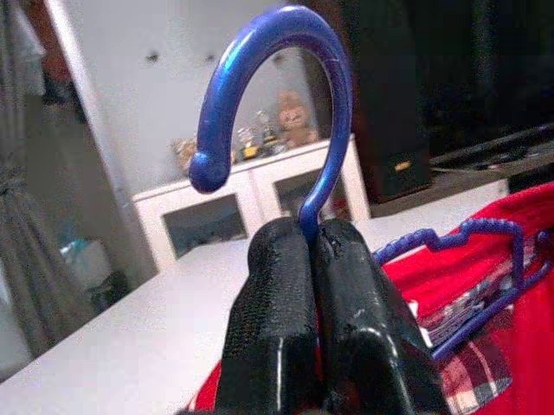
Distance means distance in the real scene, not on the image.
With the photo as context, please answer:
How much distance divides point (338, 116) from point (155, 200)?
3.427ft

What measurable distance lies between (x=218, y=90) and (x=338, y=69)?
0.116 ft

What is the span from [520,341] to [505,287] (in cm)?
2.9

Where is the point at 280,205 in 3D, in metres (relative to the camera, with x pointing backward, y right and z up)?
(-1.171, -0.002, 0.009)

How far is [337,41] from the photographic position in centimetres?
8.7

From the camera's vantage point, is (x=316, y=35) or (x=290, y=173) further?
(x=290, y=173)

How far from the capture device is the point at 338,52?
3.44 inches

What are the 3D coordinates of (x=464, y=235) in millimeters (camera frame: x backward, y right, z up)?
(-164, 85, -13)

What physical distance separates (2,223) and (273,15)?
4.695 feet

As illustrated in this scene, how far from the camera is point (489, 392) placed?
18.4cm

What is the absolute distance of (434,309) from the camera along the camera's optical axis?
0.16 m

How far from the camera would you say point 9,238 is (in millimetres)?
1172

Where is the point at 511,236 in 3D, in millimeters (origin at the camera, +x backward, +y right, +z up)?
(-173, 113, -14)

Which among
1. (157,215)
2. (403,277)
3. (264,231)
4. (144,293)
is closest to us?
(264,231)

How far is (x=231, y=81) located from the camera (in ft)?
0.23

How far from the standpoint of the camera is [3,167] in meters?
1.17

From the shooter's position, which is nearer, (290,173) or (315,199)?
(315,199)

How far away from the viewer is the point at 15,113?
46.29 inches

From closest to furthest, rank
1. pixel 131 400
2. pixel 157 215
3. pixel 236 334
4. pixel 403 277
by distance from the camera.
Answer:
1. pixel 236 334
2. pixel 403 277
3. pixel 131 400
4. pixel 157 215

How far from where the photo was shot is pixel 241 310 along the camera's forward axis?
0.217 ft

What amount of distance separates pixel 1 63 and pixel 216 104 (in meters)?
1.51

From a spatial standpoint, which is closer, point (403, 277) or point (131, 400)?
point (403, 277)

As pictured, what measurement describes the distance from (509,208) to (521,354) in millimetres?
76
